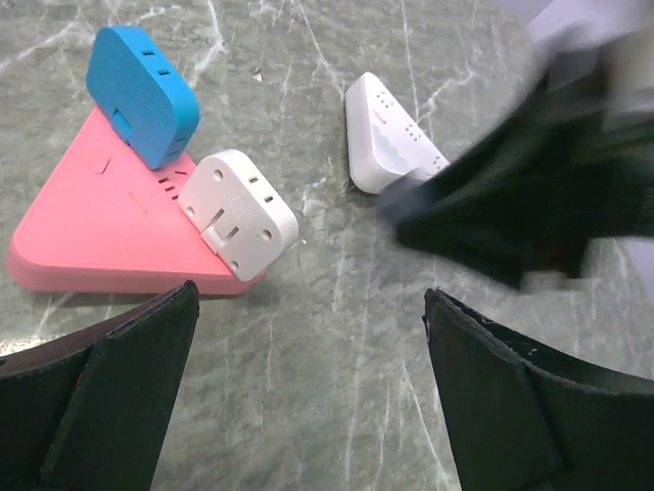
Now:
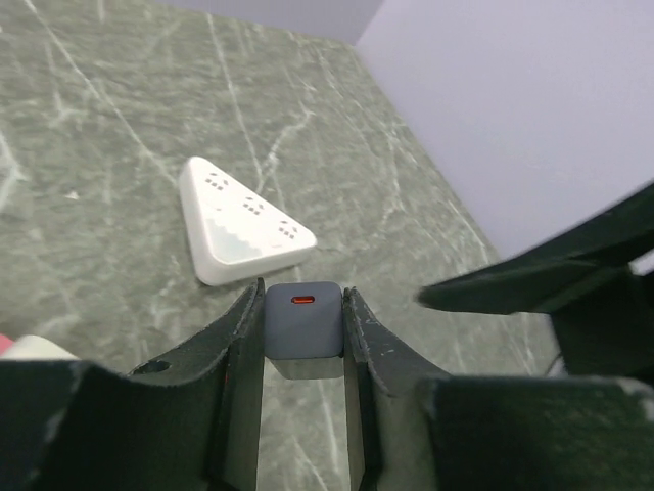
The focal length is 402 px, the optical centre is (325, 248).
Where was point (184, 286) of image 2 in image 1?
[333, 187]
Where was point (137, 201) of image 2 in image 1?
[308, 99]
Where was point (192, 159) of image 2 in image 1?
[366, 73]
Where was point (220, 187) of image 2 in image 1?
[387, 105]
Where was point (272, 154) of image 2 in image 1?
[431, 100]
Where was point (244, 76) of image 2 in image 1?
[419, 21]
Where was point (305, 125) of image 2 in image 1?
[466, 83]
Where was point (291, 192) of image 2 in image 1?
[443, 140]
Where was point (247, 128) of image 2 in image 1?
[413, 69]
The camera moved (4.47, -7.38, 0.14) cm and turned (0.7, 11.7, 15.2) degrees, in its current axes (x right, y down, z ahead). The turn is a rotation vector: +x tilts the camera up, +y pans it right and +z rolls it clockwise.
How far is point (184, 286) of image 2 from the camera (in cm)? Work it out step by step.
In image 1: (333, 187)
Lens distortion: small
Without the rotation = (333, 187) rotated by (-0.7, -11.7, -15.2) degrees = (235, 202)
Disparity in y = 202 - 286 = -84 px
Pixels from centre = 202 - 248 = -46 px
Depth = (focal length * move down - pixels from centre * move ahead) / disparity = (402 * (-7.38) - (-46) * 0.14) / (-84) = (-2966.76 - (-6.44)) / (-84) = -2960.32 / (-84) = 35.2 cm
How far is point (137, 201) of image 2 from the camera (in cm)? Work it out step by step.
In image 1: (308, 99)
Lens distortion: small
Without the rotation = (308, 99) rotated by (-0.7, -11.7, -15.2) degrees = (185, 120)
Disparity in y = 120 - 201 = -81 px
Pixels from centre = 120 - 248 = -128 px
Depth = (focal length * move down - pixels from centre * move ahead) / disparity = (402 * (-7.38) - (-128) * 0.14) / (-81) = (-2966.76 - (-17.92)) / (-81) = -2948.84 / (-81) = 36.4 cm
